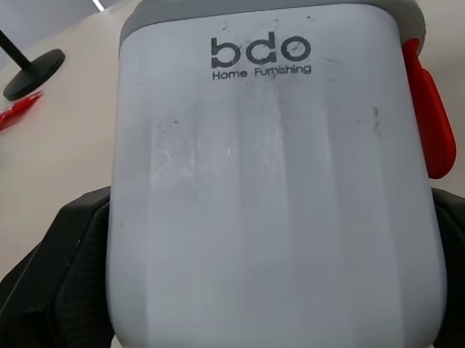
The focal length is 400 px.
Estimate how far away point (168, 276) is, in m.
0.066
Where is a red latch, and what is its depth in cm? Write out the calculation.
Location: (436, 134)
Edge pixels: (416, 39), (445, 174)
Size in the image = √((445 − 416)² + (174 − 39)²) = 138 px
True size ≈ 3.2 cm
Distance from the camera = focal length × true size ÷ size in the image = 400 × 3.2 ÷ 138 = 9.3 cm
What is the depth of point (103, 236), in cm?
7.8
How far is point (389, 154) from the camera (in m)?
0.071
